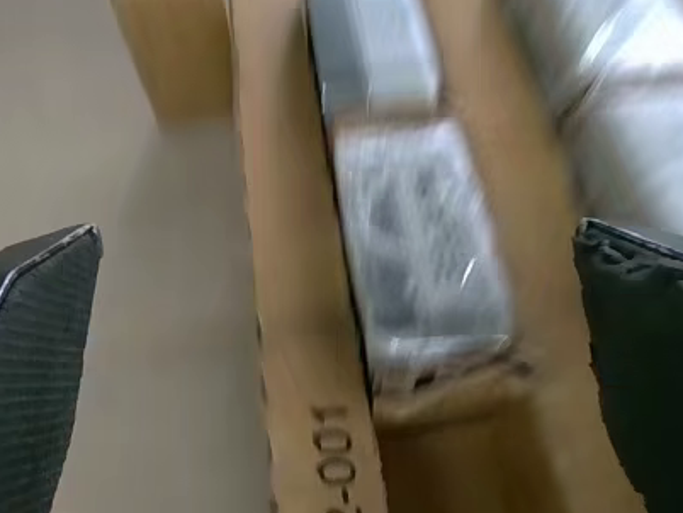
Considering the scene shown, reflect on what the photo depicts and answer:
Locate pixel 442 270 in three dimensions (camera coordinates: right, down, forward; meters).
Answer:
(0.017, 0.002, 0.120)

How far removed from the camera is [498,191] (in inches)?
5.41

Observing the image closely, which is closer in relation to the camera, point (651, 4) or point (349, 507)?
point (349, 507)

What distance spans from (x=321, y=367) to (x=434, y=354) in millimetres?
20

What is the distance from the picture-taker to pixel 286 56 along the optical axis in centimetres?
15.6

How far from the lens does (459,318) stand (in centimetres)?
11.5

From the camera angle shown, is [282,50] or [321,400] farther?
[282,50]

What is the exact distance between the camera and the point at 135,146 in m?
0.183

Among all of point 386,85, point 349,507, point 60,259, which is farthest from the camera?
point 386,85

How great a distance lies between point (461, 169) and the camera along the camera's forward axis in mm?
131

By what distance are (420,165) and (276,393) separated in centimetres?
5.1

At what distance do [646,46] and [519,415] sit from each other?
0.078 m

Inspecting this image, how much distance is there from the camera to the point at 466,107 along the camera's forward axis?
0.482 feet

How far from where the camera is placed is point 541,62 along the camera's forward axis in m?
0.145

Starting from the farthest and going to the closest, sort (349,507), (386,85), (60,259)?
(386,85) > (349,507) > (60,259)

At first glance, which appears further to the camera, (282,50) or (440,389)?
(282,50)

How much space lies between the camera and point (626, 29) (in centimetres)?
13.9

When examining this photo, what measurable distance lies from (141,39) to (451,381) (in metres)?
0.107

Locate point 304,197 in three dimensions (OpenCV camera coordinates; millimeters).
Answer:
(-8, -12, 138)

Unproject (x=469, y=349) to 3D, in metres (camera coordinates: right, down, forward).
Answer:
(0.020, 0.015, 0.112)

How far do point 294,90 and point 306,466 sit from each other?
0.270ft

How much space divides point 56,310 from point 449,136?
0.274ft

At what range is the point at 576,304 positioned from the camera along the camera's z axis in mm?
126
